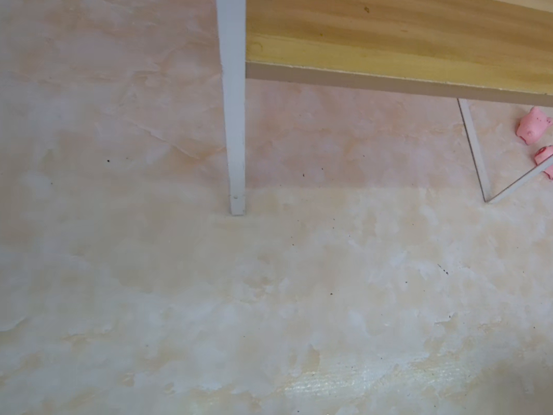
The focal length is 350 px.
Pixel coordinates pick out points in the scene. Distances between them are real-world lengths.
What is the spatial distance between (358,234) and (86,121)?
0.258 m

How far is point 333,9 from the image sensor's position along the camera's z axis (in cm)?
21.2

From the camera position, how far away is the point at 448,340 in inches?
11.82

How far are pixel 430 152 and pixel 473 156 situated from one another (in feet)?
0.191

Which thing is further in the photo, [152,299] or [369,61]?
[152,299]

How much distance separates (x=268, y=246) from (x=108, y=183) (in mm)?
140

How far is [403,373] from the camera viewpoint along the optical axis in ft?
0.937

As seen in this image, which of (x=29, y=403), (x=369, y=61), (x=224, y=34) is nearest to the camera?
(x=224, y=34)

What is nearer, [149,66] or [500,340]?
[500,340]

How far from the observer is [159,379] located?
0.275m

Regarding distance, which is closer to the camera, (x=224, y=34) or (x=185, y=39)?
(x=224, y=34)

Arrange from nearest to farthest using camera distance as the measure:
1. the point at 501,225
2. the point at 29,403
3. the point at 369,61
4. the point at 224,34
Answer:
the point at 224,34, the point at 369,61, the point at 29,403, the point at 501,225

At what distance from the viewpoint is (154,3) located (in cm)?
42.1

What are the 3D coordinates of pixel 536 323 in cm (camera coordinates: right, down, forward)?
(27.4, 11.4, 31.3)

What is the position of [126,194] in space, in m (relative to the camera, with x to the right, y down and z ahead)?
(-0.121, -0.008, 0.332)

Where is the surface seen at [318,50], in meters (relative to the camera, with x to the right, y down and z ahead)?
(0.025, -0.080, 0.199)

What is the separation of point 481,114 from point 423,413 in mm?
350

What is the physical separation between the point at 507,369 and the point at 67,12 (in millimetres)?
535

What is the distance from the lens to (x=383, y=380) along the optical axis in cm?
28.3

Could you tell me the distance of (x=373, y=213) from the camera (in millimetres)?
347

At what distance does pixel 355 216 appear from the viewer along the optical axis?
13.55 inches

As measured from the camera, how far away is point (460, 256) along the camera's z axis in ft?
1.106

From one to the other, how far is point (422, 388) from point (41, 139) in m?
0.381
